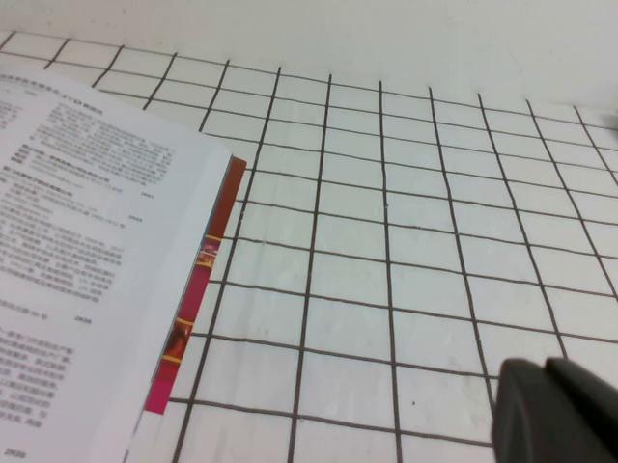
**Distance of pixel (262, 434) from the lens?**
Estimated at 10.4 inches.

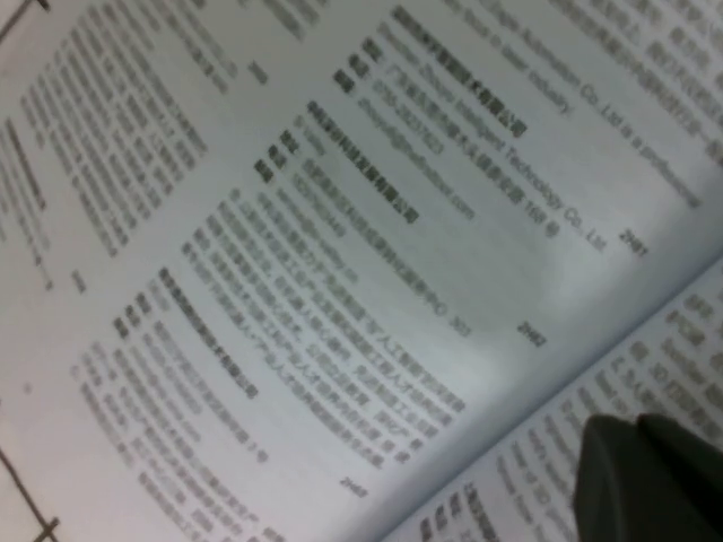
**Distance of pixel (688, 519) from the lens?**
Estimated at 3.3 inches.

